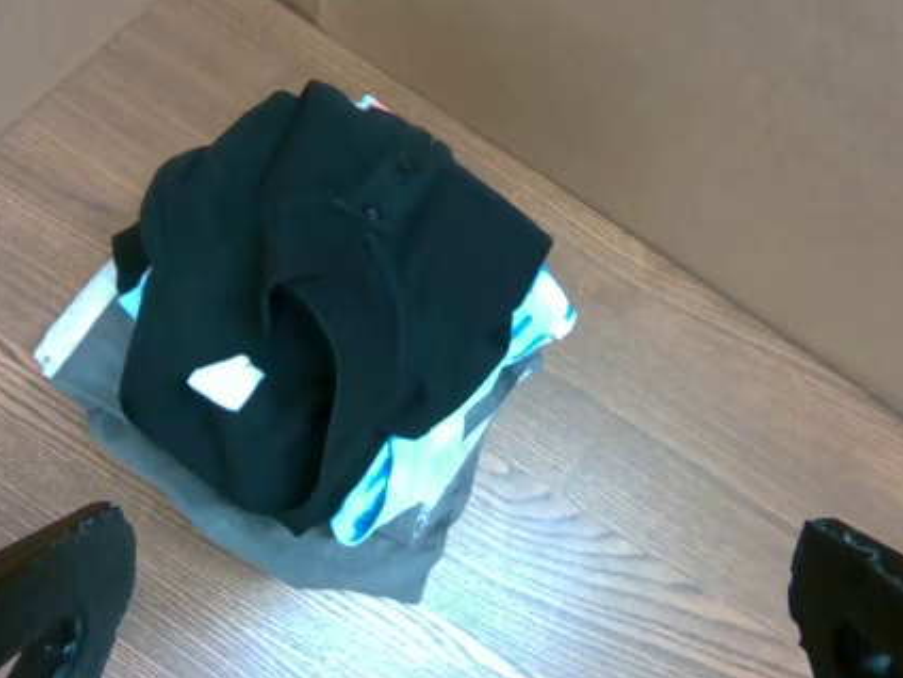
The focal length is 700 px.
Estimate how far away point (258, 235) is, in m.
0.36
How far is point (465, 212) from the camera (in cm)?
39.9
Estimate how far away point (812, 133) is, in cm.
48.2
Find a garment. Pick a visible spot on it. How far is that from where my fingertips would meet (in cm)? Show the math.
Where the fingertips would meet: at (460, 543), depth: about 9.5 cm
Garment: at (343, 261), depth: about 34.5 cm
Ahead = object depth - fingertip depth = 34.5 - 9.5 = 25.0 cm
Right of the fingertips: about -6.0 cm
Down from the fingertips: about -5.2 cm
Straight-line distance = sqrt(ahead^2 + right^2 + down^2) = sqrt(25.0^2 + (-6.0)^2 + (-5.2)^2) = 26.2 cm
